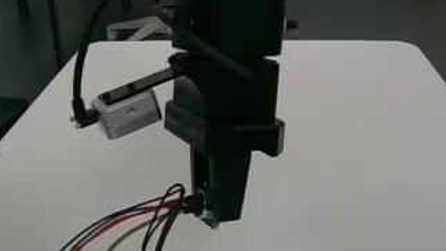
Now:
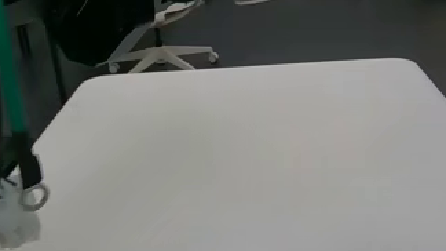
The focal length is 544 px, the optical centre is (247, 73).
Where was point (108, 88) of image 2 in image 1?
[107, 54]
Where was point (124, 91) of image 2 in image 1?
[123, 58]
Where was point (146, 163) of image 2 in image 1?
[143, 131]
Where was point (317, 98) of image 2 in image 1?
[317, 76]
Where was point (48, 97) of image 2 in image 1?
[45, 60]
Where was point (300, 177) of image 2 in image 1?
[297, 154]
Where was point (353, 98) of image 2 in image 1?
[353, 79]
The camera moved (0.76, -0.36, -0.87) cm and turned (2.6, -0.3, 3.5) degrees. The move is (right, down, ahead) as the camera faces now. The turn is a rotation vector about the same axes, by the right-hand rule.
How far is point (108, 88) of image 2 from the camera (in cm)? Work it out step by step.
In image 1: (107, 54)
Lens distortion: small
Corrected for the turn = (107, 54) rotated by (-2.6, 0.3, -3.5) degrees = (110, 87)
Shift in x = 110 - 108 = 2 px, too small to triangulate
Depth ≈ 116.3 cm
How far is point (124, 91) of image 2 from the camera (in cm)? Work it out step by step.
In image 1: (123, 58)
Lens distortion: small
Corrected for the turn = (123, 58) rotated by (-2.6, 0.3, -3.5) degrees = (126, 90)
Shift in x = 126 - 124 = 2 px, too small to triangulate
Depth ≈ 113.7 cm
